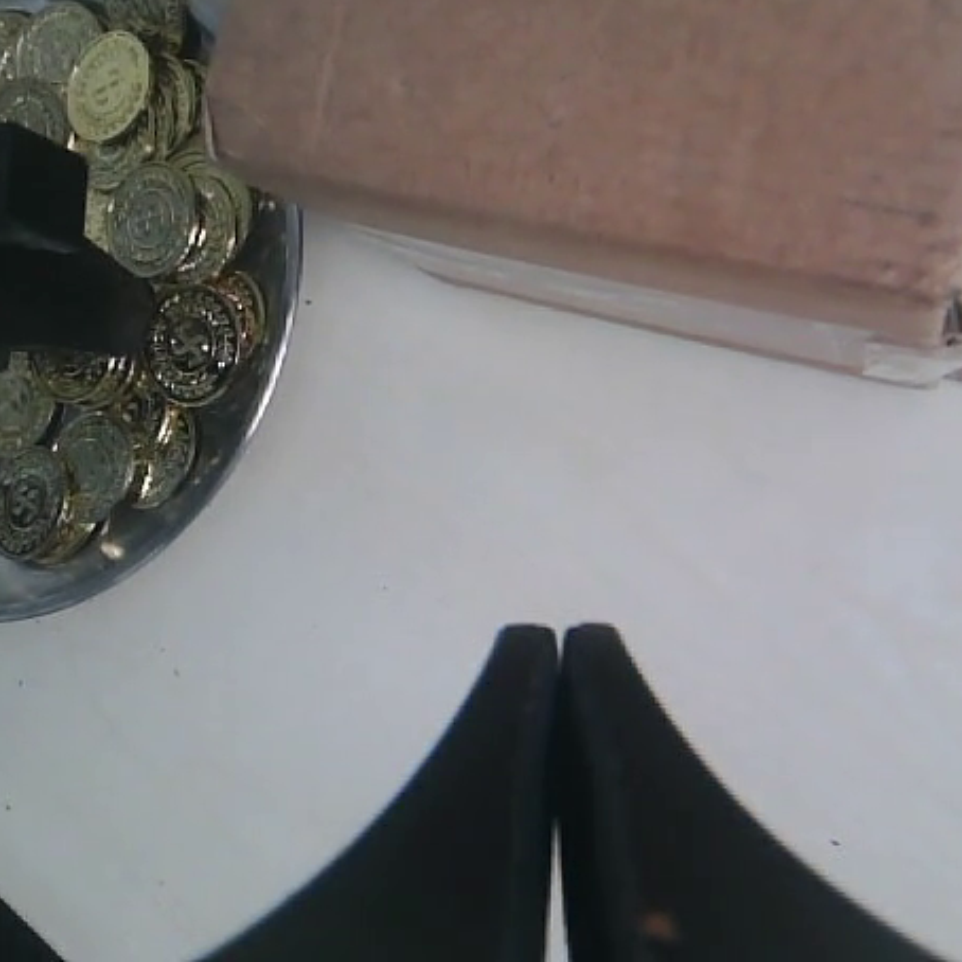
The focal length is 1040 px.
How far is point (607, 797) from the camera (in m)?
0.08
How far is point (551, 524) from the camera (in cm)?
26.6
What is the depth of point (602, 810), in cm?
7.9
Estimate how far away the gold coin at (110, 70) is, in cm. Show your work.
Physical size ≈ 3.3 cm
Endpoints: (110, 32), (110, 138)
Size in the image = 138 - 32 = 106 px
Distance from the camera = focal length × physical size / size in the image = 1040 × 3.3 / 106 = 32.4 cm
